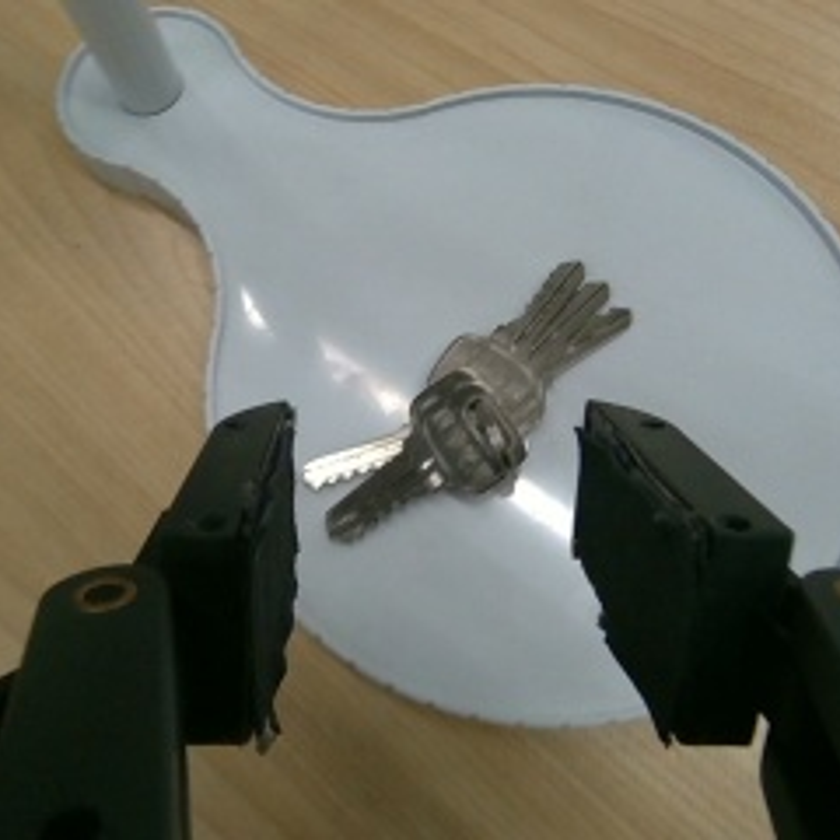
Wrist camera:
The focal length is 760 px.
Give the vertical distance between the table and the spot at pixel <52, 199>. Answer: Its height is 0.0 centimetres.
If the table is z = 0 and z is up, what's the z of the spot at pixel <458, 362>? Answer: Its height is 1.9 centimetres.
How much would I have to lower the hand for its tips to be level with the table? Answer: I'd estimate 8.8 centimetres.
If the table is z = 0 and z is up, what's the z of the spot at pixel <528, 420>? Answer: It's 1.7 centimetres up.
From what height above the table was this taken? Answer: The camera is at 19.8 centimetres.
